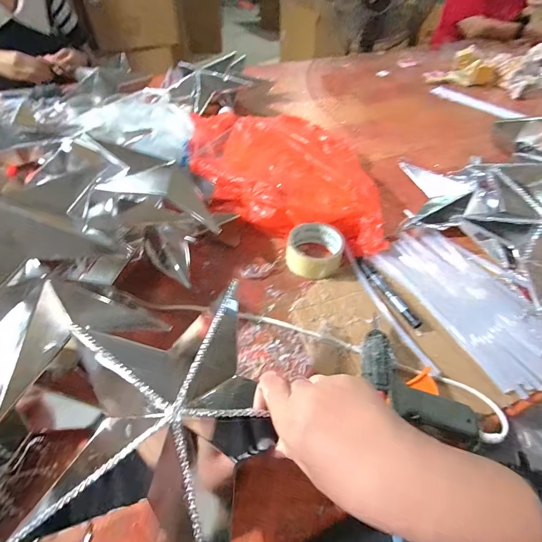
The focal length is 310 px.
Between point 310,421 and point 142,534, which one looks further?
point 142,534

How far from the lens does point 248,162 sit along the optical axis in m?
0.604

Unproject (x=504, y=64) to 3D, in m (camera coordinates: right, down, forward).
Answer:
(0.779, -0.688, 1.035)

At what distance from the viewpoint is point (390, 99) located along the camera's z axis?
959 mm

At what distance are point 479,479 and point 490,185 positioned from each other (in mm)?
504

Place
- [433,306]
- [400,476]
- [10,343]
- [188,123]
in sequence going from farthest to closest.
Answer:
[188,123] → [433,306] → [10,343] → [400,476]

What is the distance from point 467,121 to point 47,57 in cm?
126.5

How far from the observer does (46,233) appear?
0.337 meters

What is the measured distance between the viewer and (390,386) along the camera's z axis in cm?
33.7

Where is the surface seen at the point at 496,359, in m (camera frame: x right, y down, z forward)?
(0.279, 0.110, 0.385)

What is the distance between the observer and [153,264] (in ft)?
1.536

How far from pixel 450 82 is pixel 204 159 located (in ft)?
3.102

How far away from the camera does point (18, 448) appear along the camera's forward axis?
298mm

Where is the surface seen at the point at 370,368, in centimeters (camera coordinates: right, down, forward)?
(11.3, 11.0, 35.2)

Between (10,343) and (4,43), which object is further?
(4,43)

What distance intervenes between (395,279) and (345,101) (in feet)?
2.321

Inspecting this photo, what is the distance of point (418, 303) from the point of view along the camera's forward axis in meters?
0.440

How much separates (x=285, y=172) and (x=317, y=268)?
0.226 metres

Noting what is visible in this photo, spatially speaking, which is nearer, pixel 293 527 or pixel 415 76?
pixel 293 527

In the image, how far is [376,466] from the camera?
0.614 ft

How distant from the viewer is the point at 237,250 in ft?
1.714

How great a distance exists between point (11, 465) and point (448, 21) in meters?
2.344

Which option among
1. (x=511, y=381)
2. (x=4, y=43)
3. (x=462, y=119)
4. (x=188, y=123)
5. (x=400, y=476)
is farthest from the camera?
(x=4, y=43)
